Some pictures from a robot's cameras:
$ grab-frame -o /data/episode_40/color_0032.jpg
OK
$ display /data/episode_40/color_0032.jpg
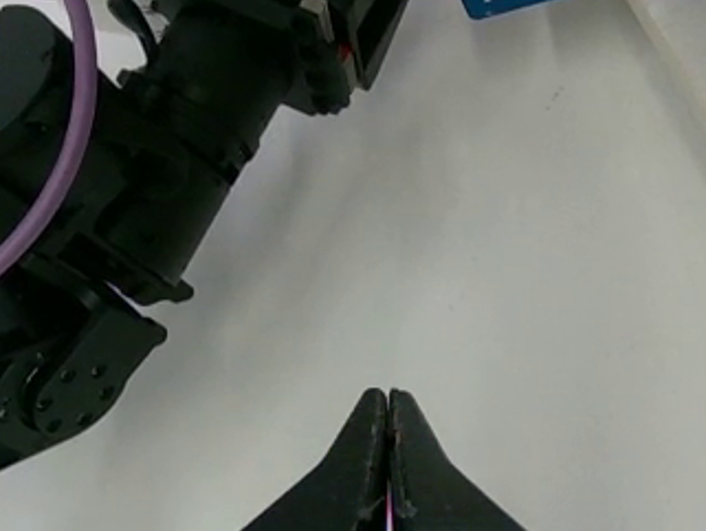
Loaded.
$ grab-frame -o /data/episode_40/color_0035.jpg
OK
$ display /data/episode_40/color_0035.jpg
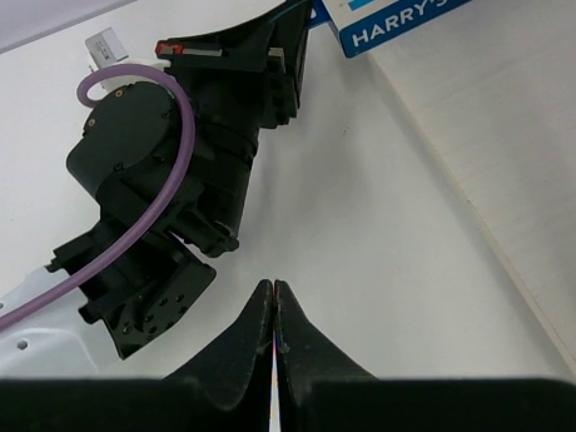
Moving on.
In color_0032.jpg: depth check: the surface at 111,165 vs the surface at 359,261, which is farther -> the surface at 359,261
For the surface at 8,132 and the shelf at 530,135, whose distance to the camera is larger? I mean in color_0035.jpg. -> the surface at 8,132
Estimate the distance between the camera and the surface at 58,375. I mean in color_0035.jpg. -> about 0.262 m
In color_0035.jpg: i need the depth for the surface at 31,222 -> about 0.507 m
